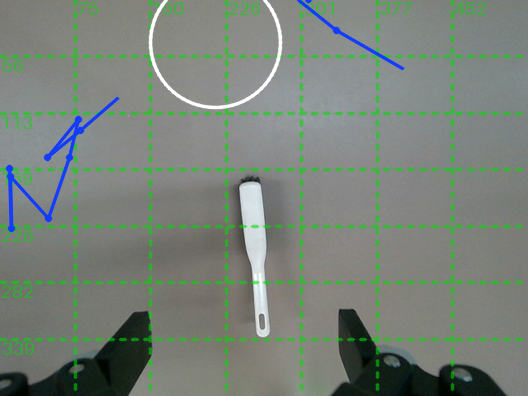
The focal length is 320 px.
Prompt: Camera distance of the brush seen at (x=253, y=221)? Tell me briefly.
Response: The camera is 576 mm from the brush seen at (x=253, y=221).

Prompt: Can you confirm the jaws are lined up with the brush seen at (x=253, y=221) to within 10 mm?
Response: no

